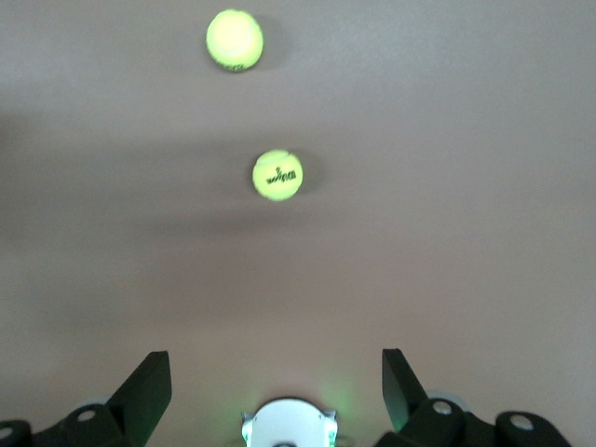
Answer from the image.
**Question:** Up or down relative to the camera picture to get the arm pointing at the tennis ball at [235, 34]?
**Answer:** up

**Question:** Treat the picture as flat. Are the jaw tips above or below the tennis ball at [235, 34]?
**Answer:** below

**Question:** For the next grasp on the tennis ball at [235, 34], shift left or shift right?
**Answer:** left

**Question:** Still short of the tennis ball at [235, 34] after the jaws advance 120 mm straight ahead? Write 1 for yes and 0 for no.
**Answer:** 1

